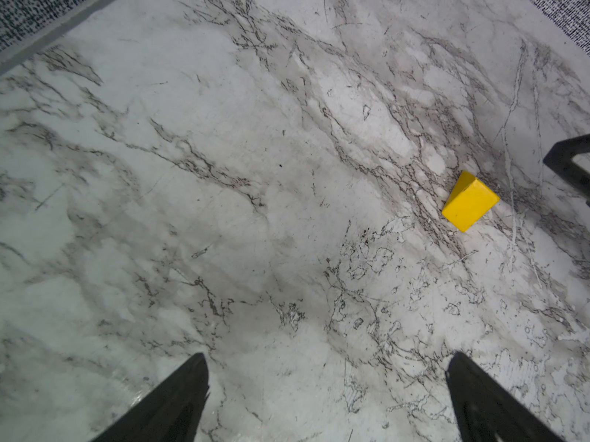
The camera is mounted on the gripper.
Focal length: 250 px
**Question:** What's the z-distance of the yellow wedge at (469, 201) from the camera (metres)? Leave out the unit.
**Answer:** 0.207

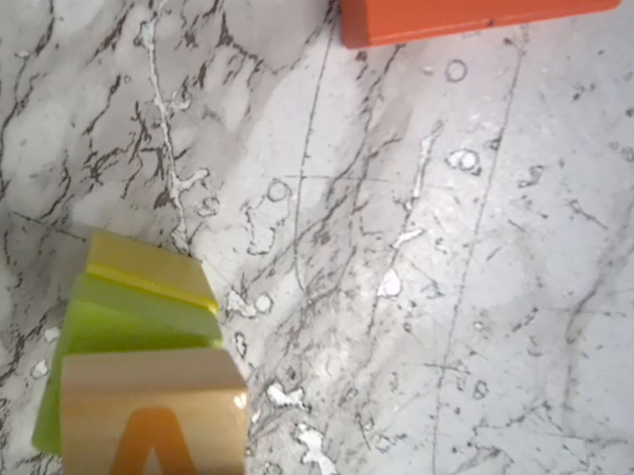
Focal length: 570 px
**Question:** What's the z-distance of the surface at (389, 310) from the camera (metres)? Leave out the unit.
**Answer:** 0.171

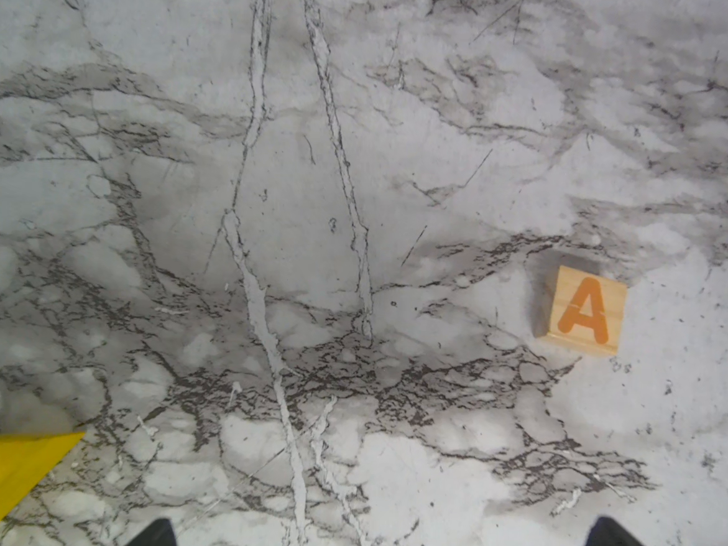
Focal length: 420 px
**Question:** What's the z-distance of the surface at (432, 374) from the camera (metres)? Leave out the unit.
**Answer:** 0.179

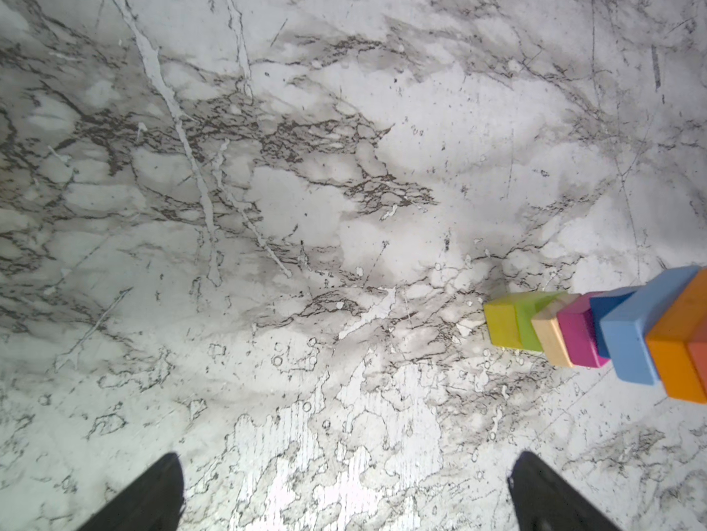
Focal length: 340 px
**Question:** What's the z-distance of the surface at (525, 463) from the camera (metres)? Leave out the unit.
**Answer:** 0.088

